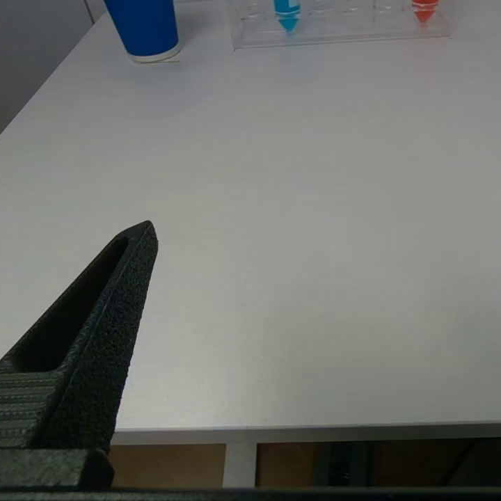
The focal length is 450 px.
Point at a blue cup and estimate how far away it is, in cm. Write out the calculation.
Pixel: (145, 23)
Edge pixels: (117, 32), (176, 24)
Size in the image = √((176 - 117)² + (32 - 24)²) = 60 px
True size ≈ 6.2 cm
Distance = focal length × true size / size in the image = 450 × 6.2 / 60 = 46.5 cm
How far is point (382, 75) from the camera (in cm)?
43.7
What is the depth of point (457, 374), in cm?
21.7
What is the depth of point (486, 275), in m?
0.257
